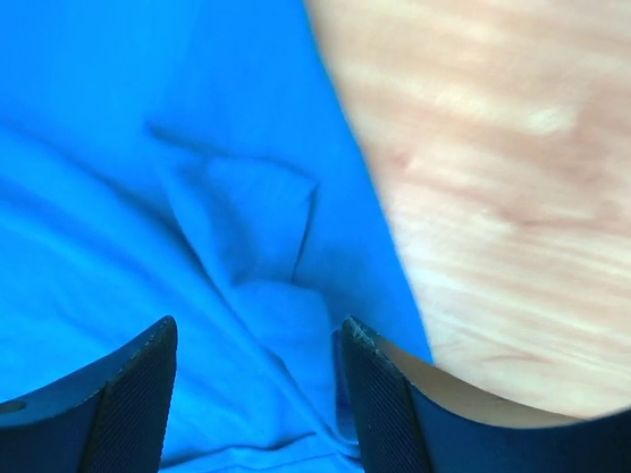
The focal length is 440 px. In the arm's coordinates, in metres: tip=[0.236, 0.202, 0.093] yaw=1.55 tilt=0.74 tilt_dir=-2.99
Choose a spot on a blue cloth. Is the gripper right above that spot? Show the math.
Blue cloth: at (123, 163)
Where the gripper would land: (281, 293)
Gap right in the picture ~ -0.081 m
Gap up in the picture ~ 0.063 m
Picture right, in the arm's axes = (cos(yaw), sin(yaw)) = (cos(1.55), sin(1.55)) = (0.021, 1.000)
Picture up, in the arm's axes = (-sin(yaw), cos(yaw)) = (-1.000, 0.021)
Move = gap right * picture right + gap up * picture up = -0.081 * (0.021, 1.000) + 0.063 * (-1.000, 0.021) = (-0.065, -0.080) m
New position = tip + move = (0.236, 0.202) + (-0.065, -0.080) = (0.171, 0.122) m
Length of the move = sqrt((-0.065)**2 + (-0.080)**2) = 0.103 m
Lined up (within 0.02 m)? 0.103 >= 0.02, so no
